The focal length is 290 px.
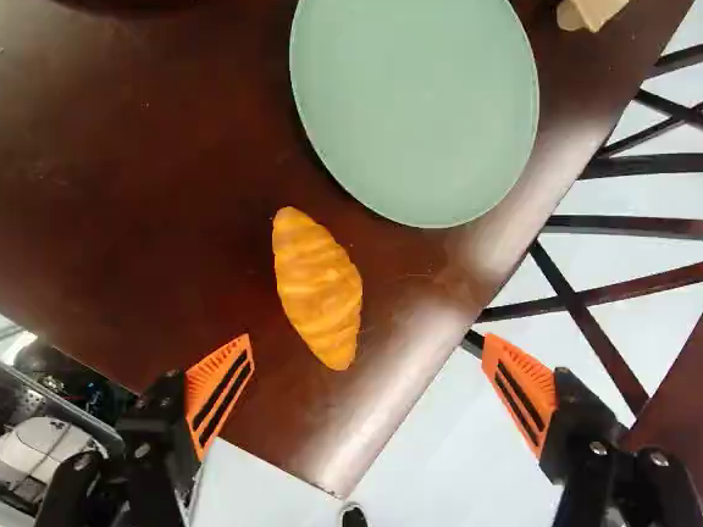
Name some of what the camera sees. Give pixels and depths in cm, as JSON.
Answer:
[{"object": "table", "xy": [125, 197], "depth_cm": 22.0}, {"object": "croissant", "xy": [320, 290], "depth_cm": 22.1}, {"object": "plate", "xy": [416, 99], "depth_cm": 27.3}]

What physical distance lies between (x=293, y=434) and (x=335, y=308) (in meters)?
0.136

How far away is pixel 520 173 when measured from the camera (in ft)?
0.977

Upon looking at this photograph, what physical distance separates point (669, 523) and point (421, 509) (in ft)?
5.086

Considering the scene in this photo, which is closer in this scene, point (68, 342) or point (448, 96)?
point (68, 342)

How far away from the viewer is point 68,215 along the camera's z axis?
0.212 m

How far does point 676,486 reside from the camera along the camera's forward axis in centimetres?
8.0

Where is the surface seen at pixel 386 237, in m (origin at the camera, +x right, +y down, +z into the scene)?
(0.034, -0.025, 0.280)

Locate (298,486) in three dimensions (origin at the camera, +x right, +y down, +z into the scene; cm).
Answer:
(-19.6, 82.8, 107.2)

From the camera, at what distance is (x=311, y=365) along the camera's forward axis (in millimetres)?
269

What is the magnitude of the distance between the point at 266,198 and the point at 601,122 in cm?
41.6

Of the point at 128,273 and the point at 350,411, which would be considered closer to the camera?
the point at 128,273

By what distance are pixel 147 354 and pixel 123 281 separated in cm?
5.9

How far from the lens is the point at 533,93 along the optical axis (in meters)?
0.296

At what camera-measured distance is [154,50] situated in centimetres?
21.8

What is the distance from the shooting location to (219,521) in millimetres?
1011

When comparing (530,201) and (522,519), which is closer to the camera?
(530,201)

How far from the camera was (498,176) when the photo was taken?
11.66 inches
